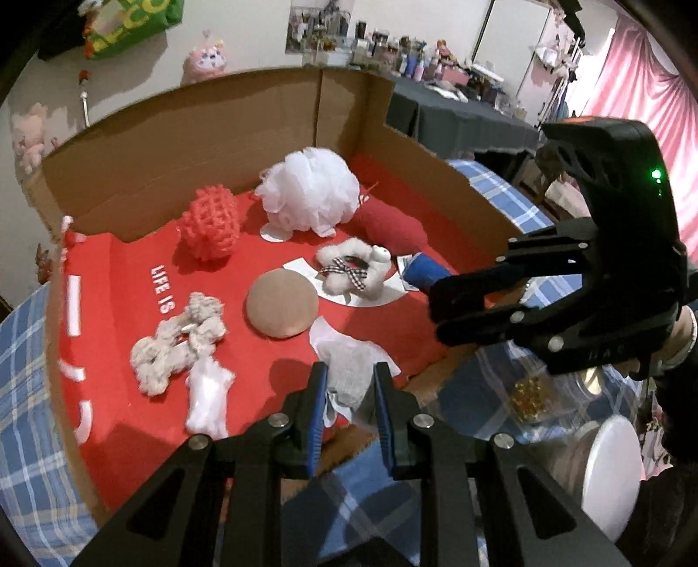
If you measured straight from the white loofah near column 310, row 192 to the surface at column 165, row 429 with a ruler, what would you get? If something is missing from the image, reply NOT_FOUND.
Around 0.207 m.
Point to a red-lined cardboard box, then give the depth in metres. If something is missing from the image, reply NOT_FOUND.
column 218, row 144, 0.200 m
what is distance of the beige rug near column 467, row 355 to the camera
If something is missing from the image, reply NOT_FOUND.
NOT_FOUND
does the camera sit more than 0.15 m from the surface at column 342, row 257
Yes.
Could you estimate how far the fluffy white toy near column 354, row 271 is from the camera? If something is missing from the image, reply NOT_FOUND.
About 0.207 m.
